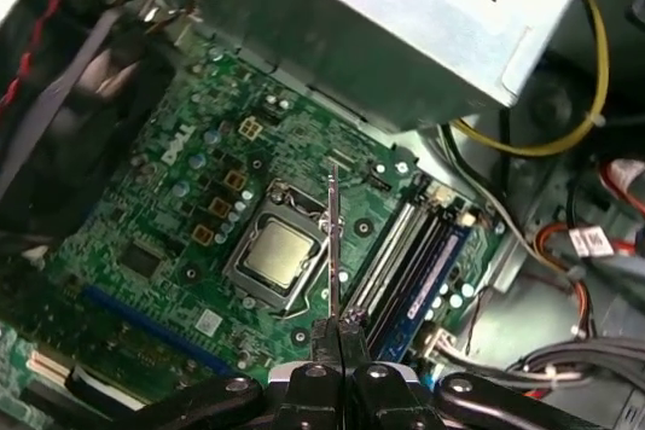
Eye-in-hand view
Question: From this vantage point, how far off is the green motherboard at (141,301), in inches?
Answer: About 11.0 inches.

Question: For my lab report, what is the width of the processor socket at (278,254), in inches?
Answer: About 1.9 inches.

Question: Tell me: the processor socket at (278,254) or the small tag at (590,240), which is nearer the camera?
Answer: The small tag.

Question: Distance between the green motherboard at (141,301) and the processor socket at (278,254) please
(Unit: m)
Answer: About 0.085 meters.

